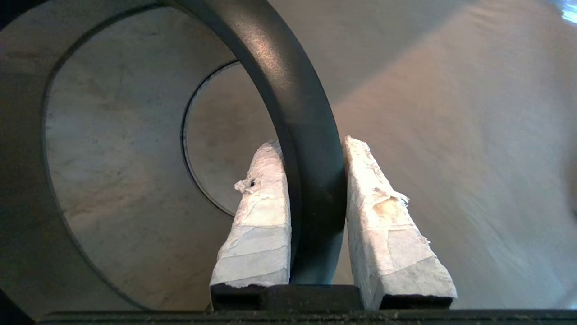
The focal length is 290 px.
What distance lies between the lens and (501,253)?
0.76 m

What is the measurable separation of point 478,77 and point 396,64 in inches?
8.40

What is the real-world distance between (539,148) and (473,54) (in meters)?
0.31

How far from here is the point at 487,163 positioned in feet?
2.32

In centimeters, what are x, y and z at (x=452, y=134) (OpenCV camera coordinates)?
(38.7, -7.2, 67.8)

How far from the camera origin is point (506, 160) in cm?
71.6

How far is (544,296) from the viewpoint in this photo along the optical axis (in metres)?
0.80

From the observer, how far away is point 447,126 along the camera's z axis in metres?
0.67

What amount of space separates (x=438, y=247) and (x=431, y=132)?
0.911ft

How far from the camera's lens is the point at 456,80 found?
2.160 ft

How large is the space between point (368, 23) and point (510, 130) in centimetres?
44.5

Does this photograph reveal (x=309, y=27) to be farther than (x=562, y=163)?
No

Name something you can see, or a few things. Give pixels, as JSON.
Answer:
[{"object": "black ring", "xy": [298, 90]}]

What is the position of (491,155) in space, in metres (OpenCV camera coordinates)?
(0.500, -0.024, 0.706)

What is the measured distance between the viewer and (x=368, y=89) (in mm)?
624

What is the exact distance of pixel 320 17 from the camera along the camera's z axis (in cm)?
58.0

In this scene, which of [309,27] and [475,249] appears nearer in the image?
[309,27]
